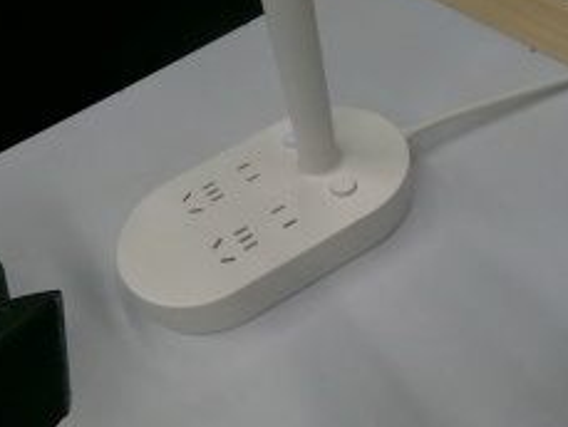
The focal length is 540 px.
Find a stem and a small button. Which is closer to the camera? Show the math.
Stem: pixel (303, 70), depth ≈ 25.3 cm
Small button: pixel (343, 184), depth ≈ 29.7 cm
Comparison: 25.3 < 29.7
Answer: stem
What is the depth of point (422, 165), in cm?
33.8
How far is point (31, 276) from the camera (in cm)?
35.9
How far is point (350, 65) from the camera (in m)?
0.415
